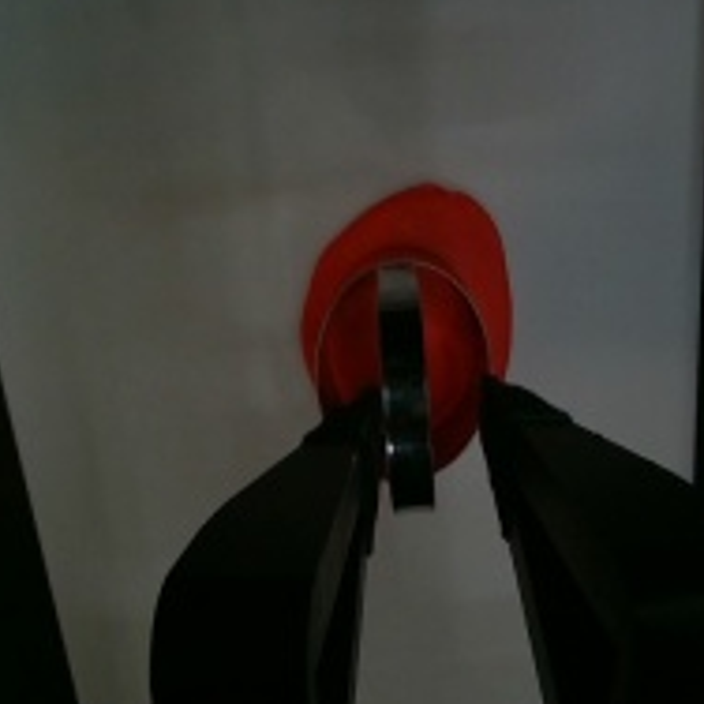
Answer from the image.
### Of the two, the dough near x=440, y=226 and the point at x=151, y=496, which is closest to the camera?
The dough near x=440, y=226

### Quick check: how far is the dough near x=440, y=226 from the point at x=91, y=13?
6 inches

### How far off is the point at x=578, y=293 from whoever took this picture?
9 inches

### Is the point at x=616, y=492 nearer to the point the photo was taken from than the point at x=563, y=9? (Y/N)
Y

### Tell me the distance from the camera to the point at x=91, y=13.
9 inches

### What distance is the point at x=174, y=451 from the camera at?
10 inches

### Need depth of the point at x=204, y=368 from the camera.
10 inches

